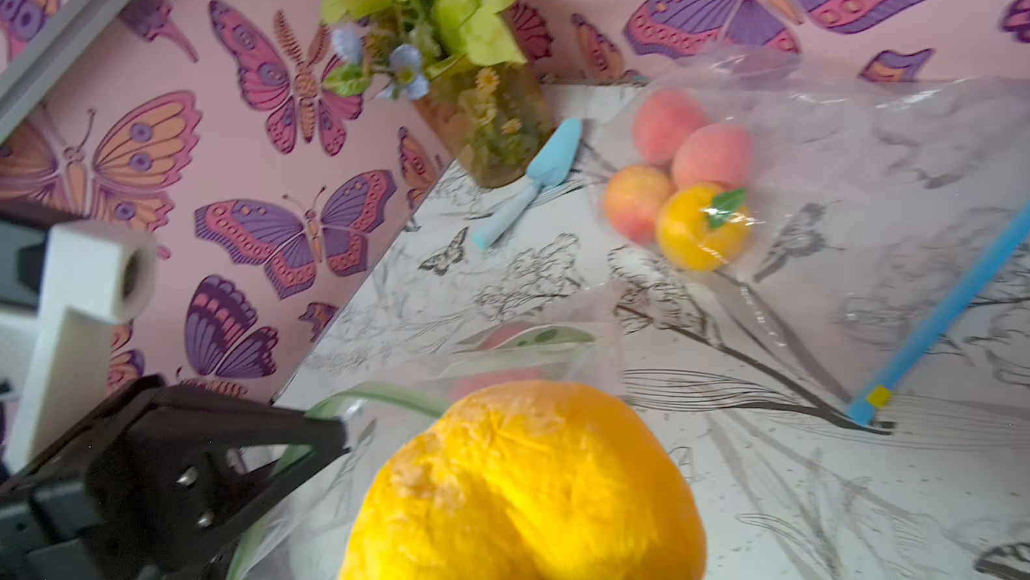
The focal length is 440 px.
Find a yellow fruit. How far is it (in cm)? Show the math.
Position in the image: (528, 512)
Endpoints: (342, 566), (704, 566)
Size in pixels = 704 - 342 = 362 px
Real size ~ 6.1 cm
Depth = focal length * real size / size in pixels = 440 * 6.1 / 362 = 7.4 cm
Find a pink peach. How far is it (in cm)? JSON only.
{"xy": [715, 154], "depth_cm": 38.3}
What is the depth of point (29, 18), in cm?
45.3
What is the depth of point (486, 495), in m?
0.07
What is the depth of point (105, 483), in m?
0.16
